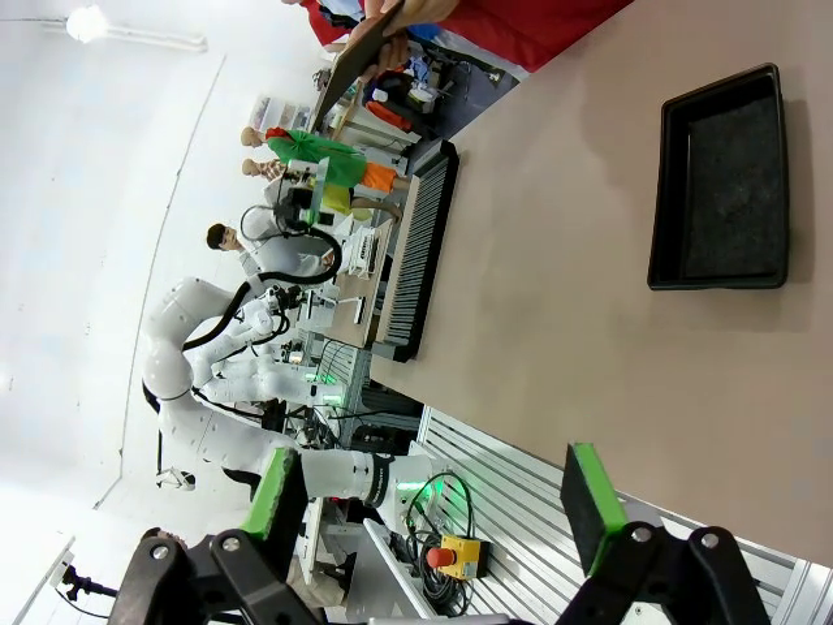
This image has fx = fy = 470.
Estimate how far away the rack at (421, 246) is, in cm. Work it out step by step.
Physical span ≈ 47.7 cm
Edges: (393, 359), (444, 142)
Apparent span = √((444 − 393)² + (359 − 142)²) = 223 px
Depth = focal length × physical span / apparent span = 470 × 47.7 / 223 = 100.5 cm
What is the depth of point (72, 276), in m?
4.27
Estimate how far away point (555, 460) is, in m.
0.49
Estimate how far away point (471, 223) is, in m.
0.84
